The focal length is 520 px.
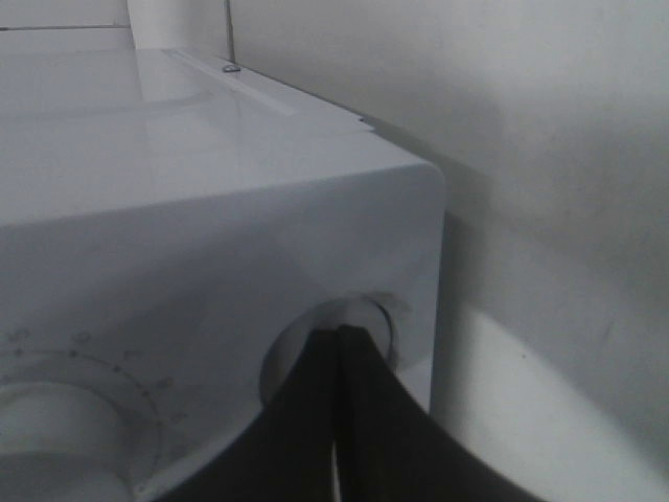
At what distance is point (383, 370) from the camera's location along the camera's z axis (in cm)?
9.5

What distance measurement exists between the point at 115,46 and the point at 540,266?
0.79 m

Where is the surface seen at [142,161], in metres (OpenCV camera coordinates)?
(-0.042, -0.015, 0.115)

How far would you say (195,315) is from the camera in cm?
10.2

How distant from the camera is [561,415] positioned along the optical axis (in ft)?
0.37

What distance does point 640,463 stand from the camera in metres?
0.10

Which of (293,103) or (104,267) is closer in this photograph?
(104,267)

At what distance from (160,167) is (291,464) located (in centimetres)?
6.9

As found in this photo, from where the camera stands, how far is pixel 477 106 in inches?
4.80

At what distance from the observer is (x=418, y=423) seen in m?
0.08

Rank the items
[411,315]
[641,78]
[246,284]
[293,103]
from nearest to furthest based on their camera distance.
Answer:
[641,78]
[246,284]
[411,315]
[293,103]

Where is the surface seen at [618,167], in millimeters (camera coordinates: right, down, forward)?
(48, -11, 90)

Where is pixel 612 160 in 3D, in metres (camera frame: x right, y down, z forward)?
(0.048, -0.012, 0.091)

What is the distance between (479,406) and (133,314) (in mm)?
93

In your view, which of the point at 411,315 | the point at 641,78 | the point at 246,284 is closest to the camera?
the point at 641,78

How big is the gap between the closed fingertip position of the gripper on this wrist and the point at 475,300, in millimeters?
41

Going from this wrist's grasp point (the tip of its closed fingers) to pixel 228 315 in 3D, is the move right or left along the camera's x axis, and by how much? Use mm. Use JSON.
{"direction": "left", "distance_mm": 21}

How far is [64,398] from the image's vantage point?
9.2cm

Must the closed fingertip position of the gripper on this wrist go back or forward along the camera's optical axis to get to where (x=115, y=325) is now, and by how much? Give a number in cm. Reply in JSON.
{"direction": "back", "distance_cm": 2.4}

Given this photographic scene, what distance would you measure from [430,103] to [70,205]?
3.59 inches

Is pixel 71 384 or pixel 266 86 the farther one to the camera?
pixel 266 86

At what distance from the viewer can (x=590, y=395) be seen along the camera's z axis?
4.08 inches

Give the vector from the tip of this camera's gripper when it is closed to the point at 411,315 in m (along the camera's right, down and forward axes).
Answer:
(0.018, -0.011, 0.004)

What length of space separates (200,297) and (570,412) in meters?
0.08

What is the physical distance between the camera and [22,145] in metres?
0.12

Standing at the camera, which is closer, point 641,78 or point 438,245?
point 641,78

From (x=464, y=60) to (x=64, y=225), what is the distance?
9.3 cm
